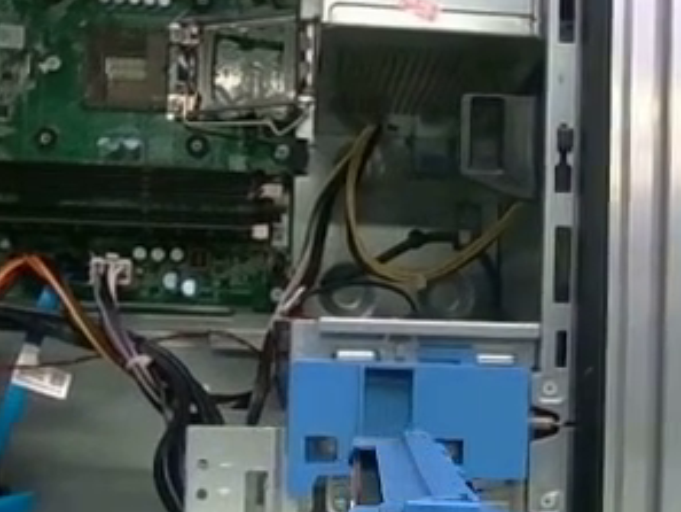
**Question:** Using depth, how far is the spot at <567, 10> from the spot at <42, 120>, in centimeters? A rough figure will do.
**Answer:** roughly 27 cm

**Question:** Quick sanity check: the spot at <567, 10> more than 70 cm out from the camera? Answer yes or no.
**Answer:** no

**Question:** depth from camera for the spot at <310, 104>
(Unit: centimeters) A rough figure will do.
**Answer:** roughly 47 cm

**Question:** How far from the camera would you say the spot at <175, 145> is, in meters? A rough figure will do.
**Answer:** roughly 0.47 m

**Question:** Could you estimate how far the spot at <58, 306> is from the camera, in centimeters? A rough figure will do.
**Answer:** roughly 42 cm

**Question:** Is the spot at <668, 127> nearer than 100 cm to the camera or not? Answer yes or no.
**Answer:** yes

